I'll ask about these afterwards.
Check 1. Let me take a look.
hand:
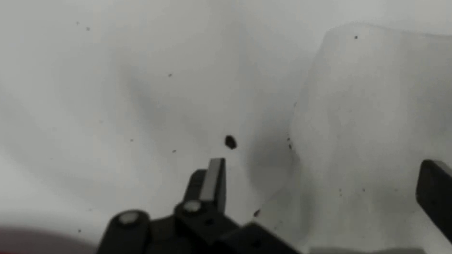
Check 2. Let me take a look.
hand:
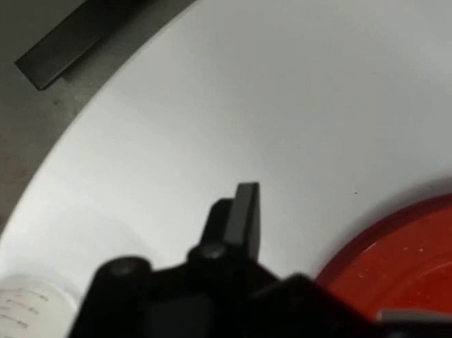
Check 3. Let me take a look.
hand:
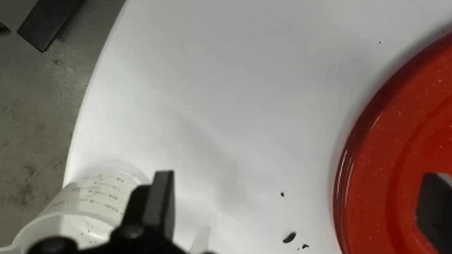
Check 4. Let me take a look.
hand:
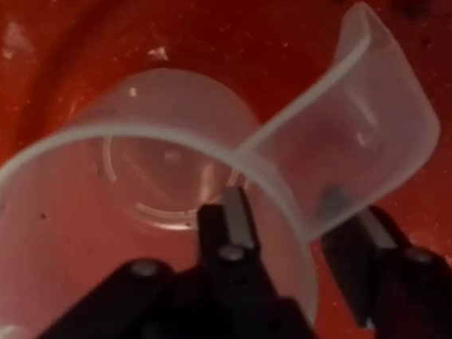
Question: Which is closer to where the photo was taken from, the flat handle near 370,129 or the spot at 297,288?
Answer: The spot at 297,288

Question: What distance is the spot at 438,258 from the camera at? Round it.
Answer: 5 inches

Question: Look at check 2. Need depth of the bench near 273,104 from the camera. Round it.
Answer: 12 inches

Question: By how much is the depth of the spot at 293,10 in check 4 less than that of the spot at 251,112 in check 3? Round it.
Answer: 5 inches

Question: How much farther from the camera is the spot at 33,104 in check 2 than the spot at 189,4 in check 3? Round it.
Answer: 33 inches

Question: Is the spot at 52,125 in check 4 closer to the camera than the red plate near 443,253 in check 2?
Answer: Yes

